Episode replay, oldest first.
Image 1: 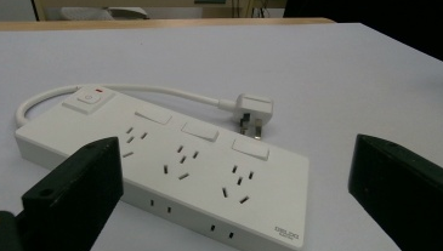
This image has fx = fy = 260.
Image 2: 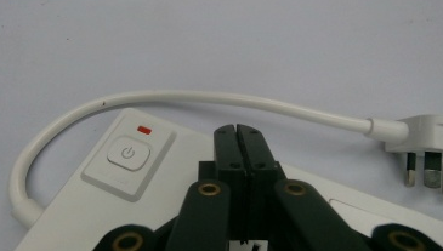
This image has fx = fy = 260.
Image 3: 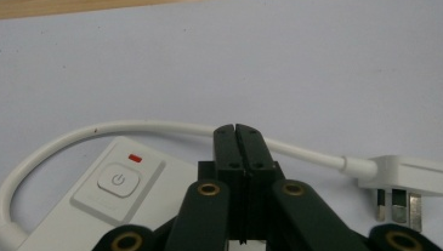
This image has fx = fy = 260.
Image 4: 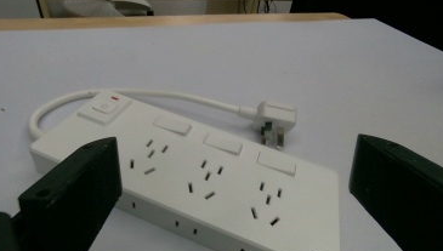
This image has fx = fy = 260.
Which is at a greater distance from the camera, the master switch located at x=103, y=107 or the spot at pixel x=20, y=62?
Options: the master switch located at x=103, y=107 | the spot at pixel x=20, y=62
the spot at pixel x=20, y=62
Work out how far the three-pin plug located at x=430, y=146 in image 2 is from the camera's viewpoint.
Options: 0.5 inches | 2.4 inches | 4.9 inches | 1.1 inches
4.9 inches
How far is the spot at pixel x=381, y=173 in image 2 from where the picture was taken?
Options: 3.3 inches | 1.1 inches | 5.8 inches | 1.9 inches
5.8 inches
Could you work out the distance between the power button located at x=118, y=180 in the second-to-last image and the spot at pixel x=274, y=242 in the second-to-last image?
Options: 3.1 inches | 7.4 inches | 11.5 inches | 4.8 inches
3.1 inches
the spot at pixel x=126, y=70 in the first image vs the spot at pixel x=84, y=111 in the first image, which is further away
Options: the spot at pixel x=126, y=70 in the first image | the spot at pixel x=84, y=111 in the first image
the spot at pixel x=126, y=70 in the first image
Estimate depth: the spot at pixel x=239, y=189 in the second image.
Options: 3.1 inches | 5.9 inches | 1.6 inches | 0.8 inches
3.1 inches
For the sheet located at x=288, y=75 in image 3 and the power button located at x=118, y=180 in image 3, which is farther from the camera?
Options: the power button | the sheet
the sheet
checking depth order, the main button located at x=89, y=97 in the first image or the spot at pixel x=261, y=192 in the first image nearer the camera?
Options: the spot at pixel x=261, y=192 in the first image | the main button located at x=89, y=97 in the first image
the spot at pixel x=261, y=192 in the first image
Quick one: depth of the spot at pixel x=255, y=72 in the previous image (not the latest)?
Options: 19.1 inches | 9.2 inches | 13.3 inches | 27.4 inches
9.2 inches
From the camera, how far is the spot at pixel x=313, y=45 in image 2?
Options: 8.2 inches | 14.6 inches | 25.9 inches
8.2 inches
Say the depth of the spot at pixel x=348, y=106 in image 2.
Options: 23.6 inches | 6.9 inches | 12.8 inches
6.9 inches
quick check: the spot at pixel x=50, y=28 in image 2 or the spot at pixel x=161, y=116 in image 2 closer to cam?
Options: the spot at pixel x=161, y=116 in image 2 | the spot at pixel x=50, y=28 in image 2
the spot at pixel x=161, y=116 in image 2
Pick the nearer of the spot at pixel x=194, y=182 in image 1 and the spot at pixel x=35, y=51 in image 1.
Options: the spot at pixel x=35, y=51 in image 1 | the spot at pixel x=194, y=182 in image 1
the spot at pixel x=194, y=182 in image 1
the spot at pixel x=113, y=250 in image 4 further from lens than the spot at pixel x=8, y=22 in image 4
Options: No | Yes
No
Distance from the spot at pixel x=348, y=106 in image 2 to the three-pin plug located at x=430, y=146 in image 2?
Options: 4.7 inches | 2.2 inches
2.2 inches
